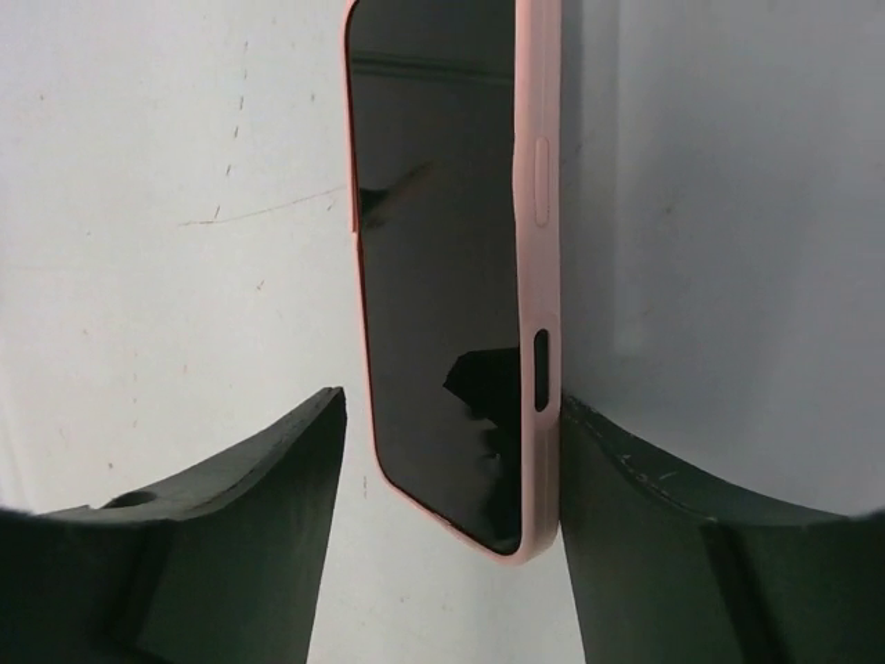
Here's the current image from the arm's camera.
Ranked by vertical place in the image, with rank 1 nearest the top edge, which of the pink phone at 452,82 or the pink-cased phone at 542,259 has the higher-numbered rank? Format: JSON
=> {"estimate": "the pink-cased phone"}
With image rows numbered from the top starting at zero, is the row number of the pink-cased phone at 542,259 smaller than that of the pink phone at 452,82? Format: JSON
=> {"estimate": "no"}
